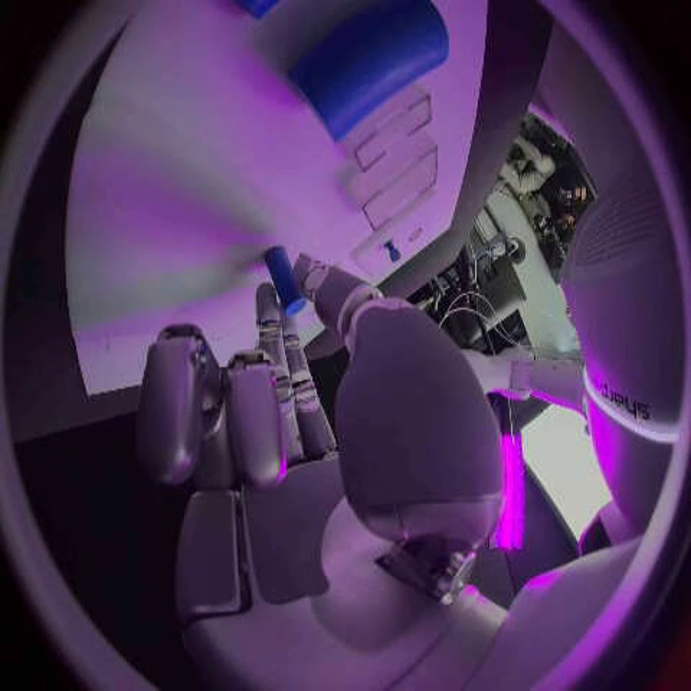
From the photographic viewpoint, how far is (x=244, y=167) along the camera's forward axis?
74mm

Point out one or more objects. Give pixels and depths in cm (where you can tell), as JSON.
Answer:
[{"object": "board", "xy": [187, 202], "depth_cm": 6.8}, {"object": "blue cylinder", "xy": [367, 61]}, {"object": "blue peg", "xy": [284, 281], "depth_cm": 11.6}]

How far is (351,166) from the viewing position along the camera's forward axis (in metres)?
0.108

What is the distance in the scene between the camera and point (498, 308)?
4.059 feet

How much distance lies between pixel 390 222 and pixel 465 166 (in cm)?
11.2

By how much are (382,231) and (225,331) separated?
0.191 metres

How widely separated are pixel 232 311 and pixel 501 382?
582mm

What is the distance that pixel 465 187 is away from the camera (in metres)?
0.200

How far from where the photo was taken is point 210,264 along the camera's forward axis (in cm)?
11.0

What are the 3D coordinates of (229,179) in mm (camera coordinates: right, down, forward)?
(-56, -67, 74)

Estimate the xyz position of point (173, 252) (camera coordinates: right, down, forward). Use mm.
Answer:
(-97, -43, 83)

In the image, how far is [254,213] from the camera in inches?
3.97

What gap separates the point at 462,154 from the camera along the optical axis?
13.8 cm

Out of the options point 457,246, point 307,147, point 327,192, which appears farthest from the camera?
point 457,246

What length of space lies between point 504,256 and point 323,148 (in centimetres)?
182.0

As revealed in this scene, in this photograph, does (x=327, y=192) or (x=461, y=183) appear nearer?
(x=327, y=192)

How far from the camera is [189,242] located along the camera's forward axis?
0.282 feet

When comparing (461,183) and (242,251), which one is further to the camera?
(461,183)
